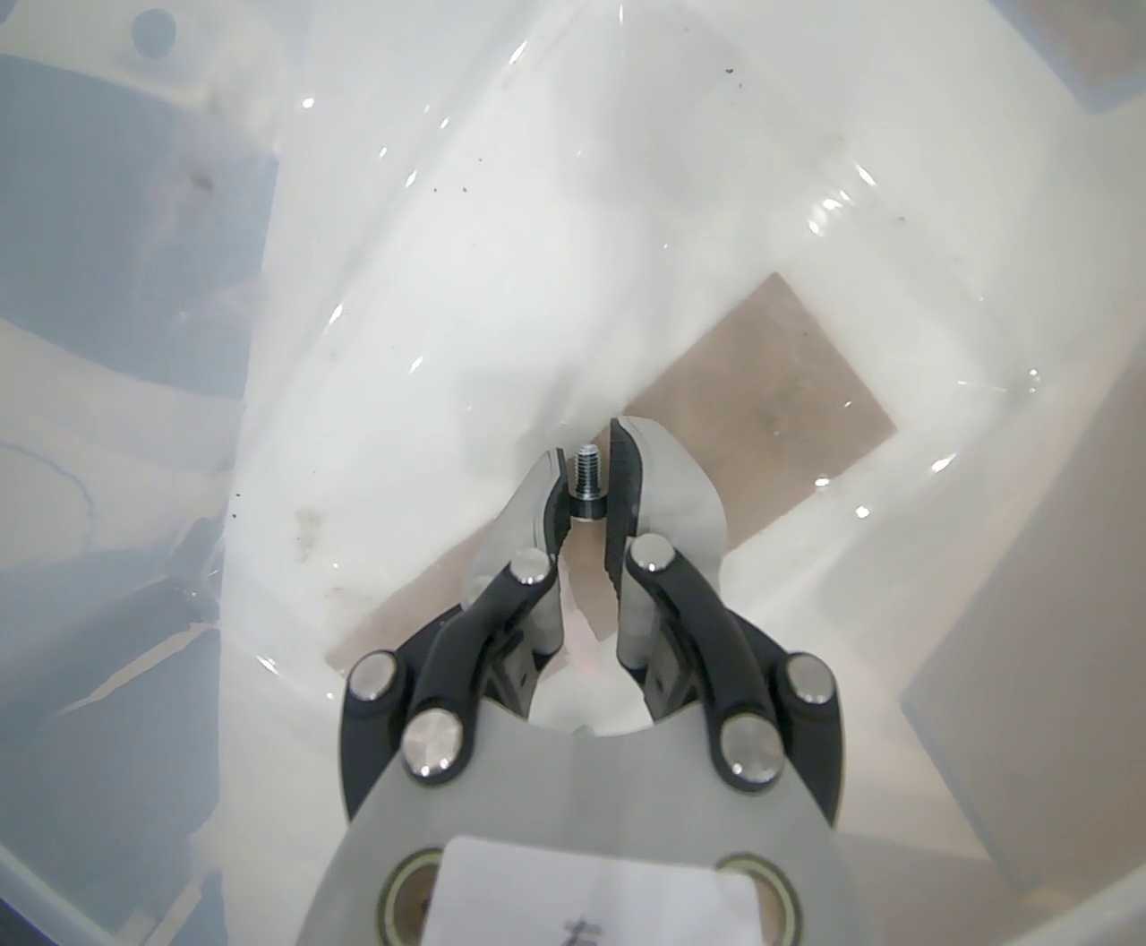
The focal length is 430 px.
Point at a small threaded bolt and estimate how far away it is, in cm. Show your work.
Location: (586, 503)
Endpoints: (588, 444), (588, 520)
Span in the image = 520 - 444 = 76 px
Actual span: about 2.1 cm
Distance = focal length * actual span / span in the image = 430 * 2.1 / 76 = 11.9 cm
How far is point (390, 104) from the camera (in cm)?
10.9
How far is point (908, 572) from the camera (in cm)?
13.0
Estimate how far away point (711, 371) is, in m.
0.119
